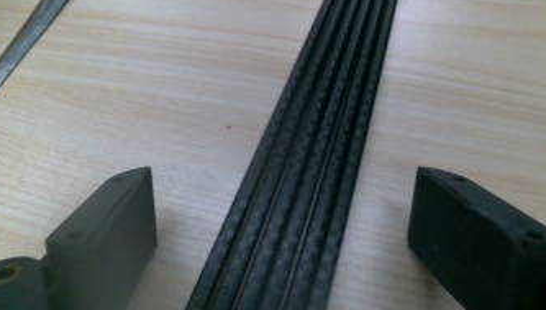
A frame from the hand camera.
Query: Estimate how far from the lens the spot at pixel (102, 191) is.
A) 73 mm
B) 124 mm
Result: A)
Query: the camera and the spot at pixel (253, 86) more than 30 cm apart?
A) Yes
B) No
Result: B)
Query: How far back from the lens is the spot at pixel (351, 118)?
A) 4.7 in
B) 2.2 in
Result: A)
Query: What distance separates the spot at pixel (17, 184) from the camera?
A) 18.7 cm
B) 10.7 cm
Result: B)
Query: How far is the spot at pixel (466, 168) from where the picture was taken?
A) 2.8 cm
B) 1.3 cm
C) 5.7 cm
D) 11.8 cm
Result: D)
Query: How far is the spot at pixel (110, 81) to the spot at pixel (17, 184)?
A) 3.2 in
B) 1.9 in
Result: B)
